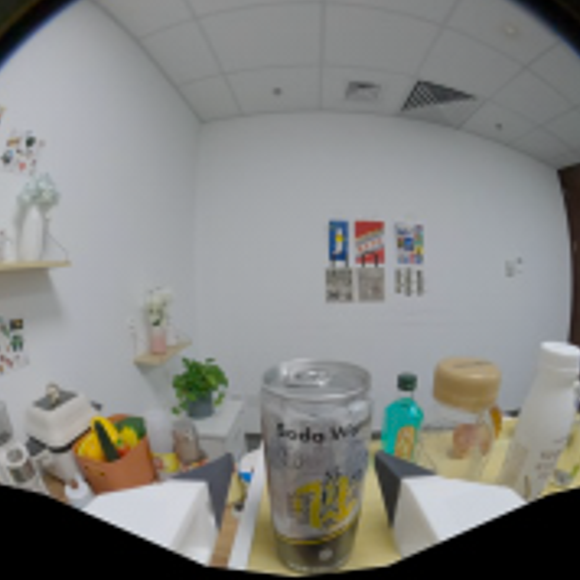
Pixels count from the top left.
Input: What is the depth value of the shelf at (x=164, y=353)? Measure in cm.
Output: 127.1 centimeters
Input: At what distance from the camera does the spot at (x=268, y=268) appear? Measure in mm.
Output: 1952 millimeters
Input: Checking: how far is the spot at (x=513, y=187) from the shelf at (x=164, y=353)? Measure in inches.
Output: 114.6 inches
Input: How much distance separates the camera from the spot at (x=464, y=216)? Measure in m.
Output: 1.843 meters
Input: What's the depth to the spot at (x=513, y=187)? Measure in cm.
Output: 179.2 centimeters
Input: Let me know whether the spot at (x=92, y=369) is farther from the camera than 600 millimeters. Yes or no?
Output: yes
